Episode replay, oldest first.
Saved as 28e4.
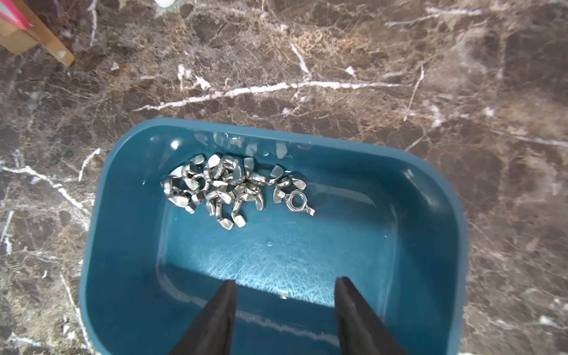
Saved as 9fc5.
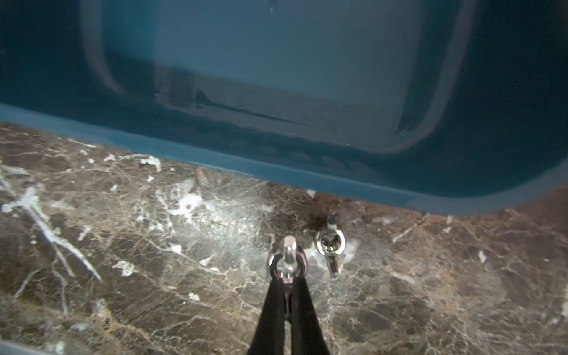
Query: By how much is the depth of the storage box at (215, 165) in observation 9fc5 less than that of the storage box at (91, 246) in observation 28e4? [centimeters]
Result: 7.7 cm
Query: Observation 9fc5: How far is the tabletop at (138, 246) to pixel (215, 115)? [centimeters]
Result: Roughly 10.8 cm
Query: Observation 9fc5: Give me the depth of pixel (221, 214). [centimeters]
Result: Roughly 14.0 cm
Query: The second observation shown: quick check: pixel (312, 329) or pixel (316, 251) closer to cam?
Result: Pixel (312, 329)
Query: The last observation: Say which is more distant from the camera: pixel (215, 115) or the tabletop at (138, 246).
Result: The tabletop at (138, 246)
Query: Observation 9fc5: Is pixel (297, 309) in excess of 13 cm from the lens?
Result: No
